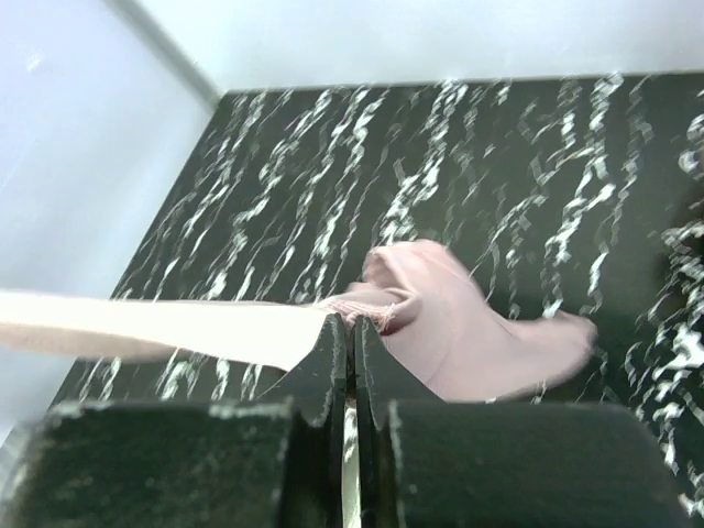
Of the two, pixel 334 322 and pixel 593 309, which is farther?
pixel 593 309

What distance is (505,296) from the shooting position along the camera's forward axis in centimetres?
49.6

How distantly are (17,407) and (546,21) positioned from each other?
999 mm

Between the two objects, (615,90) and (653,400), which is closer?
(653,400)

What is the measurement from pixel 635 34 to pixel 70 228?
2.921ft

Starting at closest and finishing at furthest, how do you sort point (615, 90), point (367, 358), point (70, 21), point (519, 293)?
point (367, 358), point (519, 293), point (615, 90), point (70, 21)

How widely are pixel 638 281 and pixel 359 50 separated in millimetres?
522

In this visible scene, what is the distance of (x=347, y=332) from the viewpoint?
12.7cm

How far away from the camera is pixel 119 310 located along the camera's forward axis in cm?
20.2

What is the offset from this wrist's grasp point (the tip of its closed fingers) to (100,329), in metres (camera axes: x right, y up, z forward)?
(-0.115, -0.008, 0.046)

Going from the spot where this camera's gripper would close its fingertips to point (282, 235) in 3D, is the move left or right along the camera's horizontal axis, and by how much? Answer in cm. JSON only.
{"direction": "left", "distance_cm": 11.4}

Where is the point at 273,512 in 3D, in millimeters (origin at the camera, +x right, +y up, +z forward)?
(-6, -19, 33)

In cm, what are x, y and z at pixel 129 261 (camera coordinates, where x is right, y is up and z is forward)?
(-42.6, 1.4, 80.2)

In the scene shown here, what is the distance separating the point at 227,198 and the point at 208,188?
6.2 centimetres

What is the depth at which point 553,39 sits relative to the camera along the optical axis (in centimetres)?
55.2

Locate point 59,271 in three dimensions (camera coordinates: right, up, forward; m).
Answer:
(-0.516, -0.004, 0.742)

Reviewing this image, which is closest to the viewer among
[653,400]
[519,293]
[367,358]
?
[367,358]

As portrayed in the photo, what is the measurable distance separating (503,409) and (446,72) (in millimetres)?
718

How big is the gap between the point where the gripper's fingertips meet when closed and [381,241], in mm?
453

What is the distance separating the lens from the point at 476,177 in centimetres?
58.0

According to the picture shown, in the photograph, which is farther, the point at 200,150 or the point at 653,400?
the point at 200,150

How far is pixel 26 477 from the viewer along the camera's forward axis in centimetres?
3.1

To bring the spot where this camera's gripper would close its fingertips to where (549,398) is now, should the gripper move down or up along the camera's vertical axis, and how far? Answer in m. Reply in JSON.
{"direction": "down", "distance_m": 0.112}

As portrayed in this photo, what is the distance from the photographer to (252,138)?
0.812 m

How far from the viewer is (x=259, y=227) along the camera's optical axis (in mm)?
704

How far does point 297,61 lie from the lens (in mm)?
759

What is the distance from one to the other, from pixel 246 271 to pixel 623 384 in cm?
51.4
